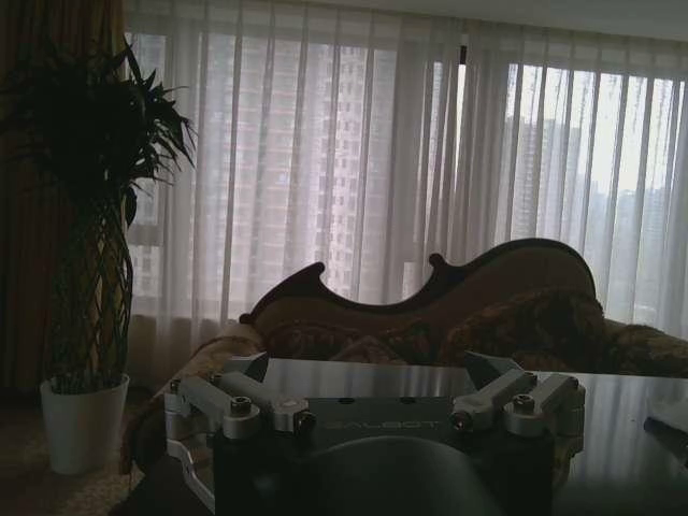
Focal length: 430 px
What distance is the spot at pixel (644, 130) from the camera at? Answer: 8.7 ft
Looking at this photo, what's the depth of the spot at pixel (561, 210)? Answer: 8.7 ft
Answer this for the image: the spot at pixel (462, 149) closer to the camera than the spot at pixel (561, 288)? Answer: no
